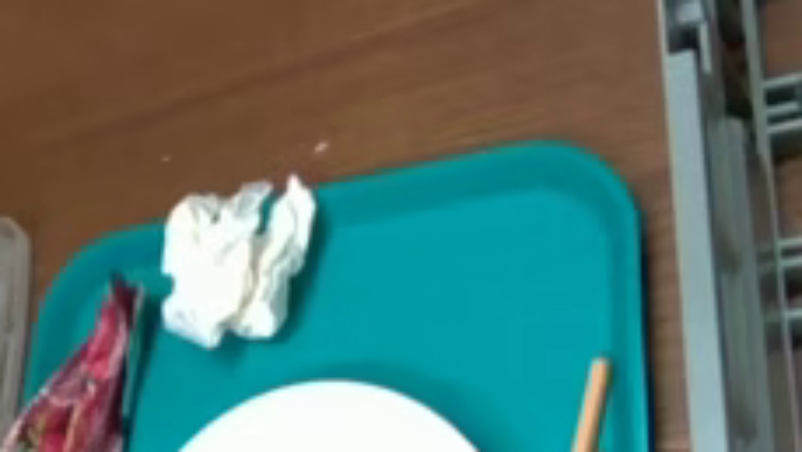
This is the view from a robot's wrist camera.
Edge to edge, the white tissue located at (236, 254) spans 6.3 centimetres.
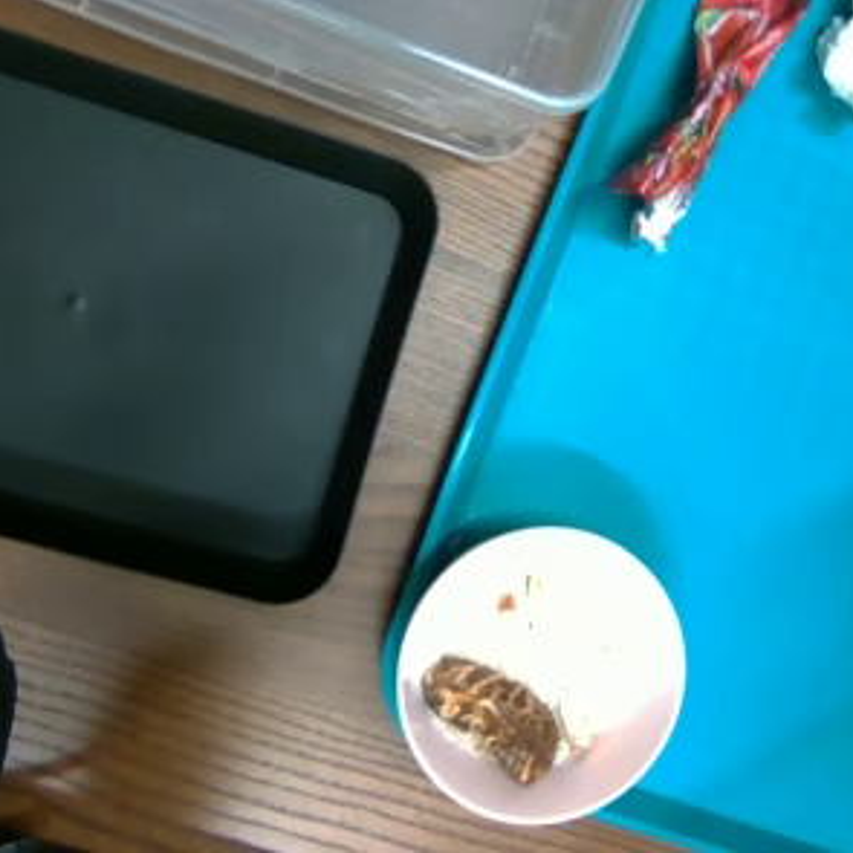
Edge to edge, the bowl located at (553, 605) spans 12.4 centimetres.
